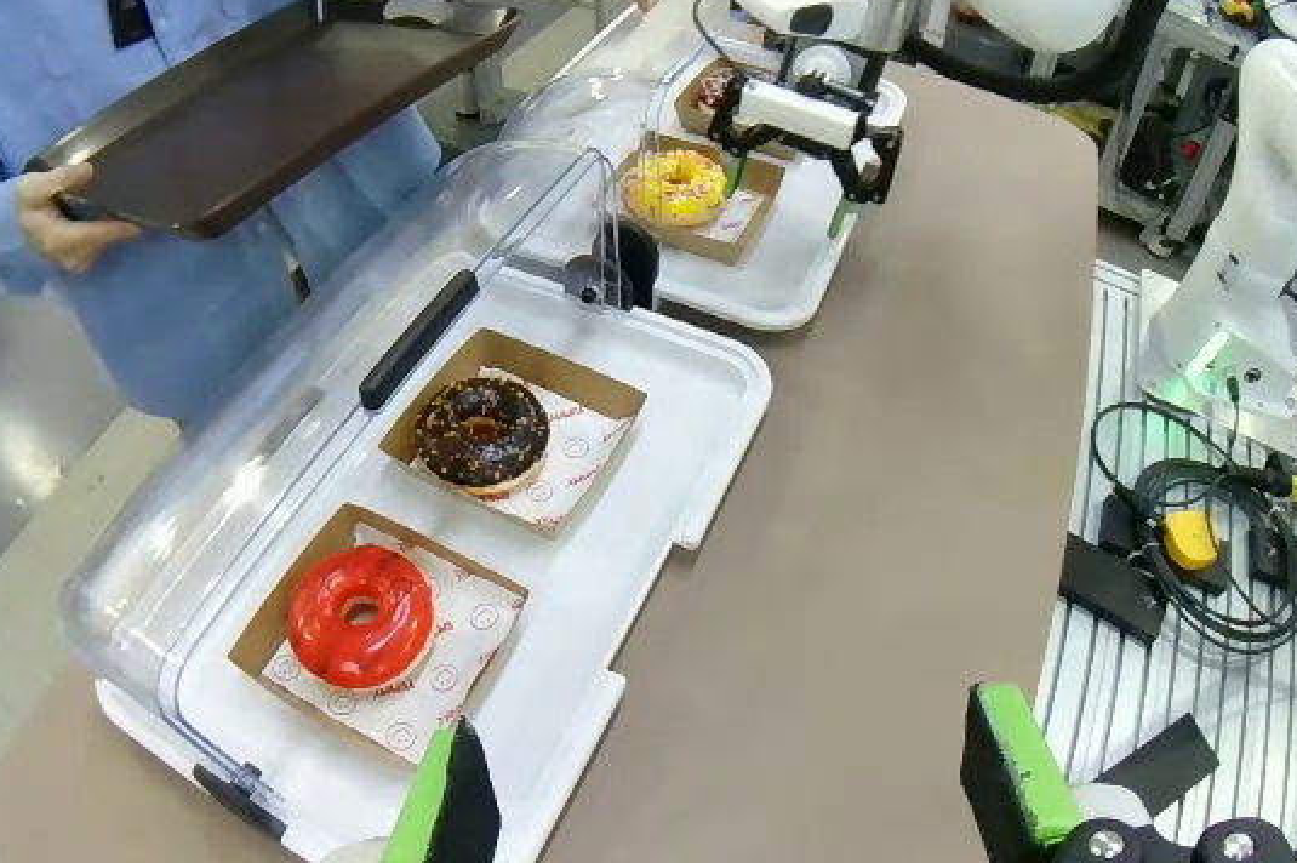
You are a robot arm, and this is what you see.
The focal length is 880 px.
For the red-glazed donut at pixel (362, 612) versus the yellow donut at pixel (675, 187), the deeper object is the yellow donut.
The chocolate donut at pixel (486, 430) is roughly 8.9 cm across.
The distance between the camera and the chocolate donut at pixel (486, 430) comes out to 58.9 cm.
The camera sees the cardboard tray at pixel (490, 347) at a depth of 63.8 cm.
The straight-line distance between the red-glazed donut at pixel (362, 612) and the chocolate donut at pixel (486, 430) is 15.2 cm.
